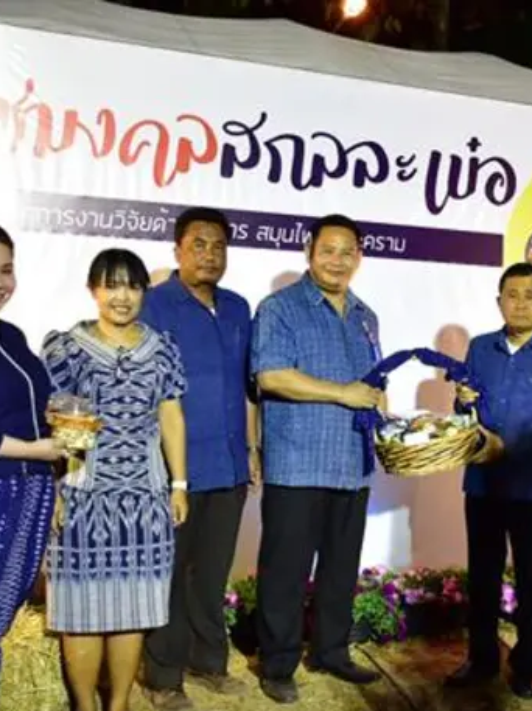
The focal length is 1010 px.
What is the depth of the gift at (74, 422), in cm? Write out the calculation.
Edges: (73, 395), (73, 452)
Actual size ≈ 15.3 cm
Size in pixels = 452 - 395 = 57 px
Distance from the camera = focal length · actual size / size in pixels = 1010 · 15.3 / 57 = 271.1 cm
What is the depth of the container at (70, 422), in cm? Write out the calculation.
Edges: (73, 395), (73, 451)
Actual size ≈ 15.0 cm
Size in pixels = 451 - 395 = 56 px
Distance from the camera = focal length · actual size / size in pixels = 1010 · 15.0 / 56 = 270.5 cm
